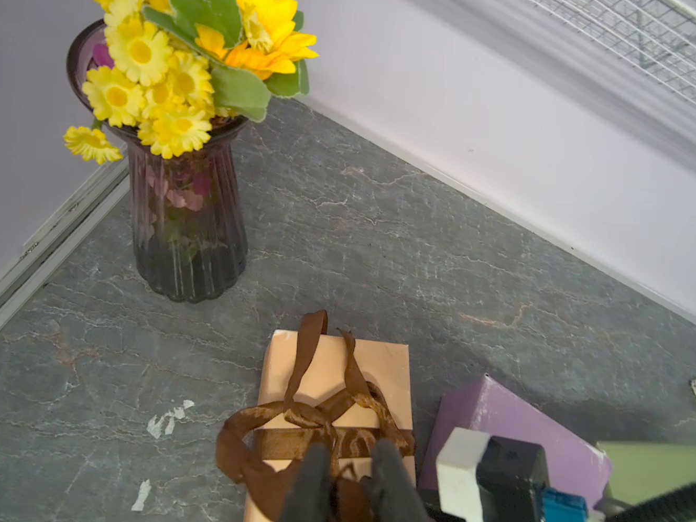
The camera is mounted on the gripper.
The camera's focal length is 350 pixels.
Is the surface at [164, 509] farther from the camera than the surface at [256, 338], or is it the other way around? the surface at [256, 338]
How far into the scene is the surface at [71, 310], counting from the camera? about 31.8 cm
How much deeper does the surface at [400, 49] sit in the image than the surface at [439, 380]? about 6.5 cm
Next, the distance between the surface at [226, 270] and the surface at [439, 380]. about 25.8 cm
